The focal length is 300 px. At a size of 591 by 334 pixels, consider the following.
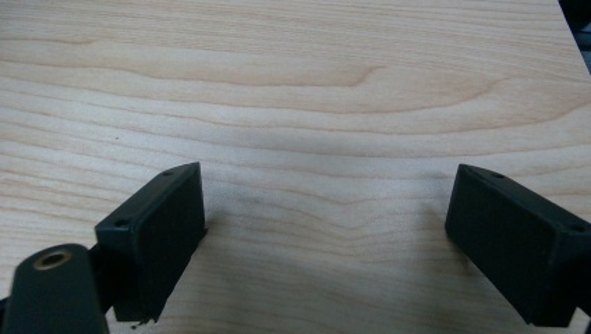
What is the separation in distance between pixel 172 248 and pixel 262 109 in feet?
0.230

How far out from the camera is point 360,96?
12.7cm

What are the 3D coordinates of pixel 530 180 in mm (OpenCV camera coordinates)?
(85, 5, 109)

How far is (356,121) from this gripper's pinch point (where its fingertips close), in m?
0.030

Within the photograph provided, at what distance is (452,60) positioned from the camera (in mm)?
136

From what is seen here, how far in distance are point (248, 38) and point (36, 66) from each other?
9.7 centimetres

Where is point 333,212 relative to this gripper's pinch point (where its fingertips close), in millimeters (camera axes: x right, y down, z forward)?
(4, 9, -9)

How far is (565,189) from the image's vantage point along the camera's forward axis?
0.107 m

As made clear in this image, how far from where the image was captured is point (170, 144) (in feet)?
0.383

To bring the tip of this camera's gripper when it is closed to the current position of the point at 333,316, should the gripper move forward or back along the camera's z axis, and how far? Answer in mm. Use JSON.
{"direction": "back", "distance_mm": 23}

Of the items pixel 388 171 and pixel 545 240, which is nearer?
pixel 545 240

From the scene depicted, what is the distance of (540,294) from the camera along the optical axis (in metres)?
0.062

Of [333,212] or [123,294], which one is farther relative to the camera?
[333,212]

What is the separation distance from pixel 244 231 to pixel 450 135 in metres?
0.086

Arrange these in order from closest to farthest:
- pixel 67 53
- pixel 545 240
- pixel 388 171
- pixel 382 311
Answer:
pixel 545 240, pixel 382 311, pixel 388 171, pixel 67 53

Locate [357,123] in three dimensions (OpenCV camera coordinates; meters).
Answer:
(0.025, -0.017, 0.121)

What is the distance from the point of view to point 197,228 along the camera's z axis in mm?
88

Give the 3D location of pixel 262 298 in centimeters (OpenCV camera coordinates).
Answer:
(-1.0, 4.0, 9.1)

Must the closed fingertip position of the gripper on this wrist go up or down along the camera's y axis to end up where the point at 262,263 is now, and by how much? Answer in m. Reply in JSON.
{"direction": "down", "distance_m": 0.024}

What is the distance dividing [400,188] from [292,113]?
0.168 ft

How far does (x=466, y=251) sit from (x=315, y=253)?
0.149ft

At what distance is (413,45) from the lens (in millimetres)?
141

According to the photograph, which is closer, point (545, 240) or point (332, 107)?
point (545, 240)

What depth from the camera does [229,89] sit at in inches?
5.08

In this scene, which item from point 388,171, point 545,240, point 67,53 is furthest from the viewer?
point 67,53

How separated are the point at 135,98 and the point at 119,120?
12 millimetres

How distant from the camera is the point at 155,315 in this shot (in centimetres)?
6.5
